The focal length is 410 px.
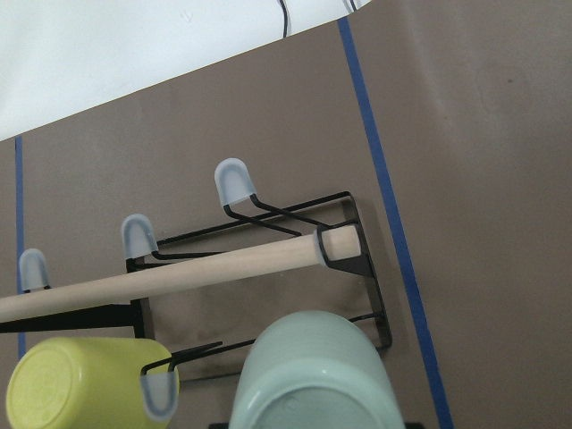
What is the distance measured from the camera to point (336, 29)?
16.10 inches

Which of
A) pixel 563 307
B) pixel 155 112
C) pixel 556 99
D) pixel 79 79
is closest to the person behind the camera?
pixel 563 307

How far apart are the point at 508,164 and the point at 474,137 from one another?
35 mm

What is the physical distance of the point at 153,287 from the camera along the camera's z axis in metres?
0.209

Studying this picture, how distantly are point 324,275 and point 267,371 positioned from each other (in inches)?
8.98

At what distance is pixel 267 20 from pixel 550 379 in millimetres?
501

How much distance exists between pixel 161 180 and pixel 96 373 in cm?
23.6

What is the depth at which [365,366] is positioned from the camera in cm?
14.5

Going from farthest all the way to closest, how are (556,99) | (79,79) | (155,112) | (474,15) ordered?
(79,79) > (155,112) > (474,15) > (556,99)

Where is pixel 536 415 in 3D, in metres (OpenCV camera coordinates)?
(0.183, 0.146, 0.301)

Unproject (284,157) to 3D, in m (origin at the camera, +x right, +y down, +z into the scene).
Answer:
(-0.001, -0.056, 0.399)

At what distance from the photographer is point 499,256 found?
32.8 centimetres

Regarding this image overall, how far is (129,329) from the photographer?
16.15 inches

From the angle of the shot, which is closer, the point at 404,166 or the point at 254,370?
the point at 254,370

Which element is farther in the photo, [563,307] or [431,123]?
[431,123]

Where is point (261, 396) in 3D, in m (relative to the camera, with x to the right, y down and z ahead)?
(-0.008, 0.059, 0.136)

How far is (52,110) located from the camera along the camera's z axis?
0.633 metres

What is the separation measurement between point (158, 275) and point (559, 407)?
29.8 centimetres

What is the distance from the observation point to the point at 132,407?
0.822 feet

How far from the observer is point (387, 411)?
13.8 cm

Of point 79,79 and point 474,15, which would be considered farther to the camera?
point 79,79

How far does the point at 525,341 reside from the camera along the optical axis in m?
0.312

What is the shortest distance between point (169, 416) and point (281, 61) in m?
0.333
